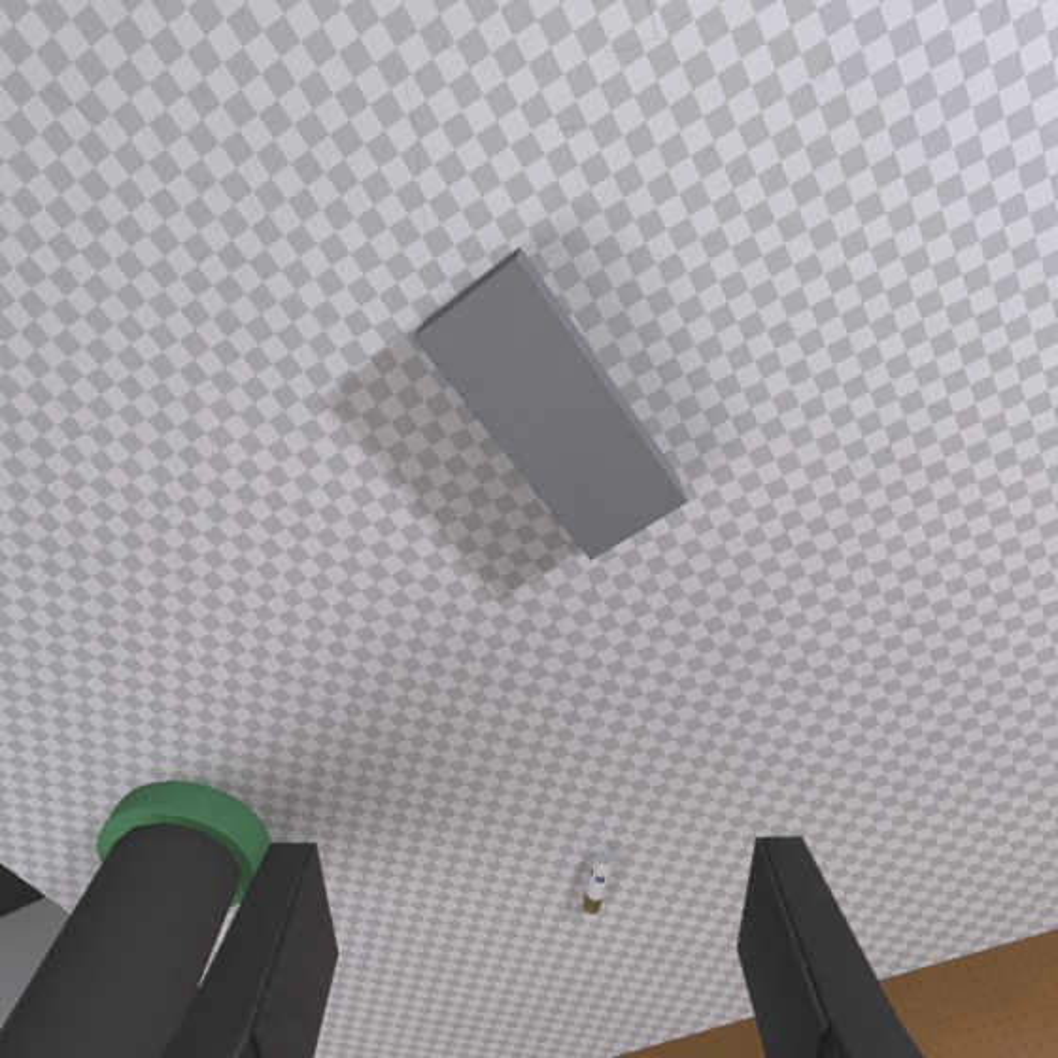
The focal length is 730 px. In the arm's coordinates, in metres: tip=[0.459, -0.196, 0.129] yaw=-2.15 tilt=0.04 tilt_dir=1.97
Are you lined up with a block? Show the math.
Block: at (550, 405)
Where the gripper would land: (542, 401)
Error right in the image ≈ 0.003 m
Error up in the image ≈ -0.001 m
Image right, in the arm's axes = (cos(yaw), sin(yaw)) = (cos(-2.15), sin(-2.15)) = (-0.547, -0.837)
Image up, in the arm's axes = (-sin(yaw), cos(yaw)) = (0.837, -0.547)
Move = error right · image right + error up · image up = 0.003 · (-0.547, -0.837) + (-0.001) · (0.837, -0.547) = (-0.002, -0.002) m
Goal = tip + move = (0.459, -0.196) + (-0.002, -0.002) = (0.457, -0.198) m
Distance to move = √((-0.002)² + (-0.002)²) = 0.003 m
Lined up (within 0.02 m)? 0.003 < 0.02, so yes
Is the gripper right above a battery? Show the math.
Battery: at (597, 881)
Where the gripper would land: (542, 401)
Error right in the image ≈ 0.029 m
Error up in the image ≈ -0.291 m
Image right, in the arm's axes = (cos(yaw), sin(yaw)) = (cos(-2.15), sin(-2.15)) = (-0.547, -0.837)
Image up, in the arm's axes = (-sin(yaw), cos(yaw)) = (0.837, -0.547)
Move = error right · image right + error up · image up = 0.029 · (-0.547, -0.837) + (-0.291) · (0.837, -0.547) = (-0.259, 0.135) m
Goal = tip + move = (0.459, -0.196) + (-0.259, 0.135) = (0.200, -0.061) m
Distance to move = √((-0.259)² + 0.135²) = 0.292 m
Lined up (within 0.02 m)? 0.292 ≥ 0.02, so no
